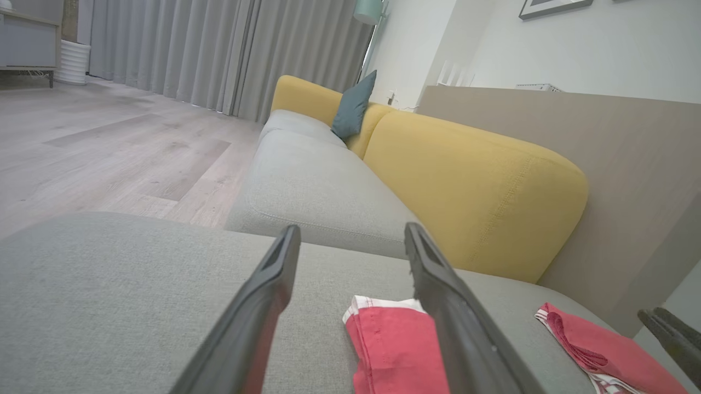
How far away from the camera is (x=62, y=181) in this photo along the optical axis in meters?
1.00

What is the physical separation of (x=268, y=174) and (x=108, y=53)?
11.974ft

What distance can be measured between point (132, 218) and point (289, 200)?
1.049ft

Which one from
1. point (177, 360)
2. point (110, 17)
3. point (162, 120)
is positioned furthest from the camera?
point (110, 17)

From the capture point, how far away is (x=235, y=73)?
3189 millimetres

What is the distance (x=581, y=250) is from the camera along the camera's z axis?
0.74 m

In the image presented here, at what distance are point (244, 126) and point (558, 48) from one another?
111.42 inches

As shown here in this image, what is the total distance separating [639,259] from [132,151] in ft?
7.01

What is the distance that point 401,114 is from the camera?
4.715ft

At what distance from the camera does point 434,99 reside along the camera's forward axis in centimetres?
169.6

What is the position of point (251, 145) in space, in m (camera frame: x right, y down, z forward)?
(-0.878, -0.559, 2.369)

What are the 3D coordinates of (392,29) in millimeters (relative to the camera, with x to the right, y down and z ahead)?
(437, -1834, 2702)

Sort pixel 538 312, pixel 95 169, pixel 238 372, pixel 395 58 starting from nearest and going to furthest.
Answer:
pixel 238 372 < pixel 538 312 < pixel 95 169 < pixel 395 58

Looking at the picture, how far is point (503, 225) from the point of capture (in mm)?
685

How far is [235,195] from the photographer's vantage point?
1.39 meters

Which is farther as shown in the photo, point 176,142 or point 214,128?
point 214,128

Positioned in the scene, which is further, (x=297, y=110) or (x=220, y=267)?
(x=297, y=110)

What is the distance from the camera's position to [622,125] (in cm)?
70.7

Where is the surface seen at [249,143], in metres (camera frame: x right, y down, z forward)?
(-0.916, -0.593, 2.429)

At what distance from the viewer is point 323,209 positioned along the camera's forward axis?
67.5 cm

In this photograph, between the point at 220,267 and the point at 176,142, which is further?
the point at 176,142

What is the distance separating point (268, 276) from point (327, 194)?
0.67 meters

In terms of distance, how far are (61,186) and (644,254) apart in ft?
6.08
